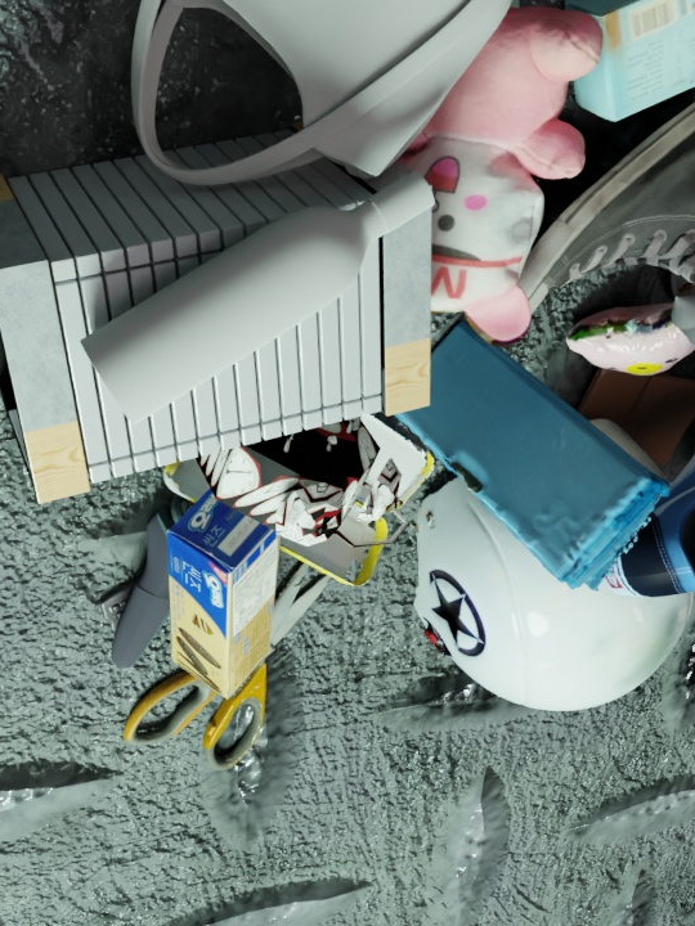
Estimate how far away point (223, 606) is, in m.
0.817
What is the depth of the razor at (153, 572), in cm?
87.4
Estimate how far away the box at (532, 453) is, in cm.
82.1
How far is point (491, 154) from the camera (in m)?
0.717
